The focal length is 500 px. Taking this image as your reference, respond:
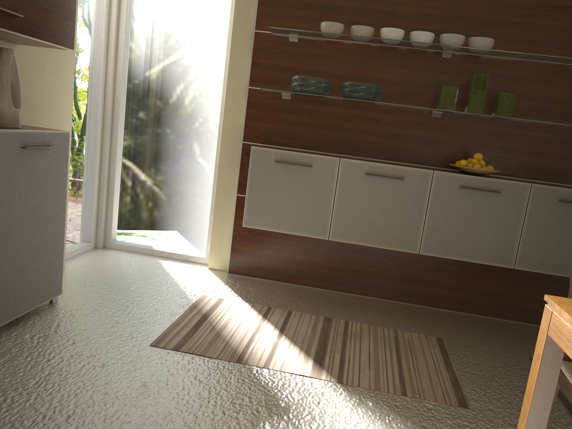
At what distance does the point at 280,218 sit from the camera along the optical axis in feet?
11.3

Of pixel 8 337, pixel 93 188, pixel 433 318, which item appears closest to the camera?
pixel 8 337

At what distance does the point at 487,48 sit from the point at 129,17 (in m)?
2.67

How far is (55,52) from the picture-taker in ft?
10.2

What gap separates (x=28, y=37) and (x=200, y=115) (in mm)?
1659

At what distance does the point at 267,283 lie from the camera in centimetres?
381

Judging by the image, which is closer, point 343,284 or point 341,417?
point 341,417

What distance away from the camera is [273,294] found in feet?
11.8

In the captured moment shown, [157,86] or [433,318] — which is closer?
[433,318]

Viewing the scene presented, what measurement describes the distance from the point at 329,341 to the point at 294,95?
5.87 ft

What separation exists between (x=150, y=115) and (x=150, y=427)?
8.86 feet

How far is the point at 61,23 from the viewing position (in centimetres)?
257

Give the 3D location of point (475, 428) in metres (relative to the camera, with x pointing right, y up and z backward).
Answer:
(0.83, -0.94, -2.18)

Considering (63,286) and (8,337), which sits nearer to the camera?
(8,337)

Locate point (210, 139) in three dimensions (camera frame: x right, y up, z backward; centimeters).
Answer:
(-60, 60, -395)

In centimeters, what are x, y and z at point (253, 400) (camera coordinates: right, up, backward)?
(-14, -82, -218)

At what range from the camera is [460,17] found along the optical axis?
339 centimetres

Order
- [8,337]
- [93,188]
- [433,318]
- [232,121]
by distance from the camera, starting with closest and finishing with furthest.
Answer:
1. [8,337]
2. [433,318]
3. [232,121]
4. [93,188]

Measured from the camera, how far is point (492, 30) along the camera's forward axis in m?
3.38

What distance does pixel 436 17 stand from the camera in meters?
3.42

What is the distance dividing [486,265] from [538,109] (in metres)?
1.14

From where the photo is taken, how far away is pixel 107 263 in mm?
3805

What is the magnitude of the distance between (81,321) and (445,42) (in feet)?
9.24
